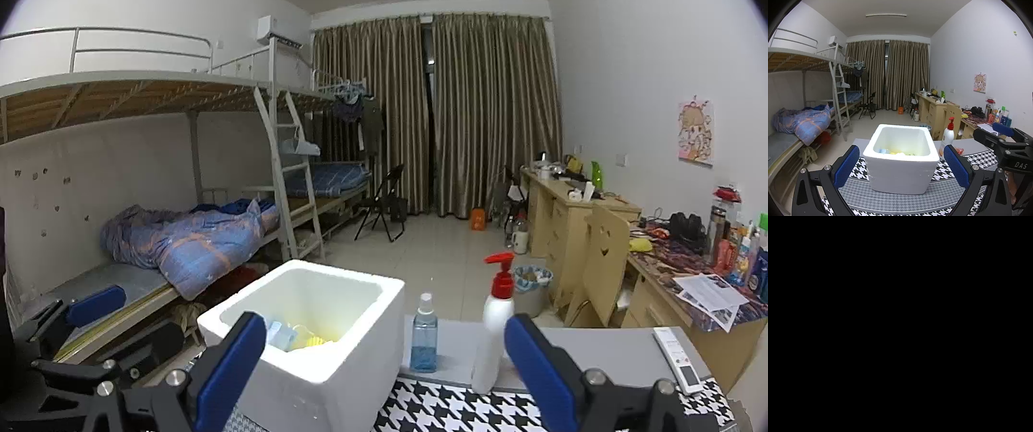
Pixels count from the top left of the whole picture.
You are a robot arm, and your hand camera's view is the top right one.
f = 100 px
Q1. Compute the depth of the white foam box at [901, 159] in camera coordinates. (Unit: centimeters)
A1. 20.2 centimeters

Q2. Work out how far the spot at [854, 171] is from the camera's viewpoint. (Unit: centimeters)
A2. 32.1 centimeters

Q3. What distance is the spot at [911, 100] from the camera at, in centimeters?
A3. 344.7 centimeters

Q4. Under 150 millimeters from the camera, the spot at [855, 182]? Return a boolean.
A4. False

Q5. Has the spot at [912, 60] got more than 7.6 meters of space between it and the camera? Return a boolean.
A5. False

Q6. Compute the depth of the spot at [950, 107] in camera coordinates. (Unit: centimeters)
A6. 127.3 centimeters

